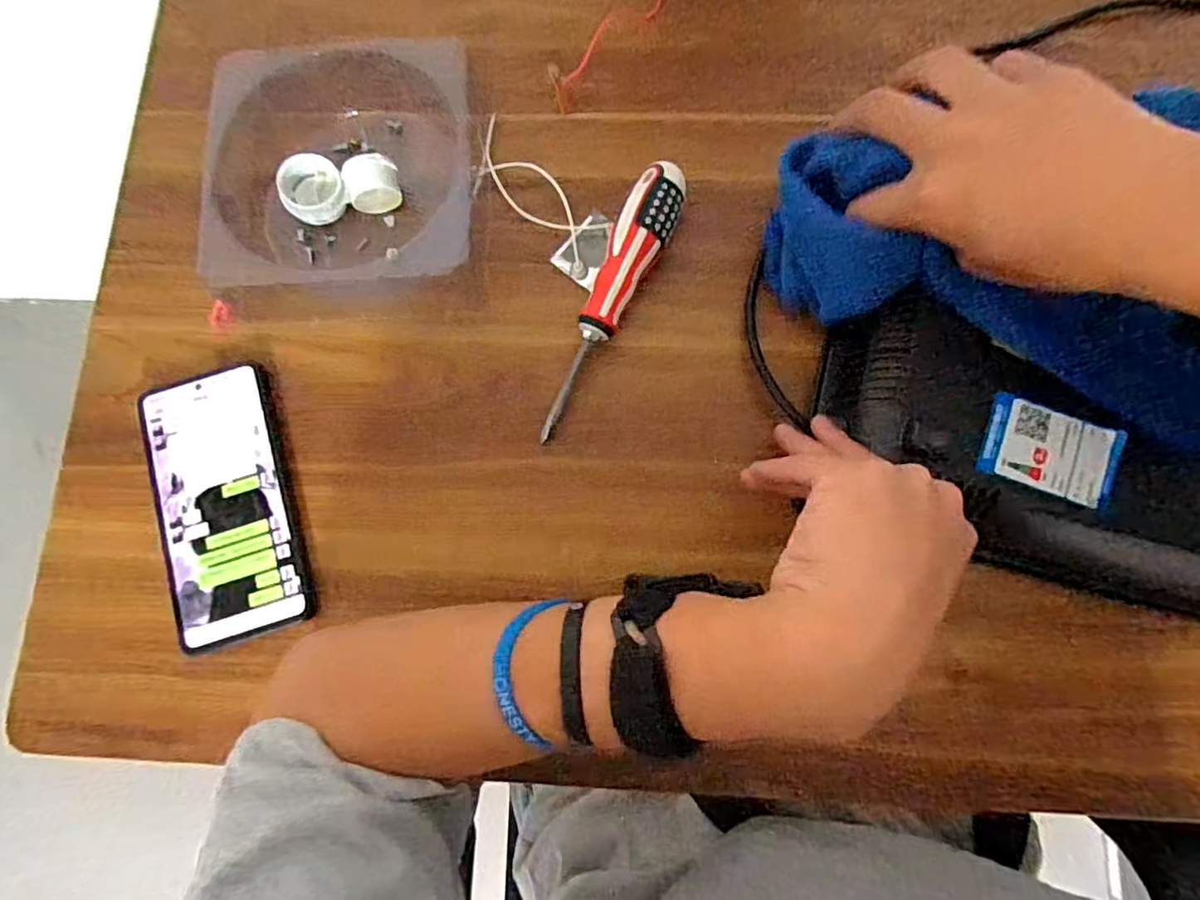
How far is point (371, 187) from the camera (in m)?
0.377
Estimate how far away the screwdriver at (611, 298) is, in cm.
36.5
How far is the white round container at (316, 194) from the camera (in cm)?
39.6
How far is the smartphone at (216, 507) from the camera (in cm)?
35.8
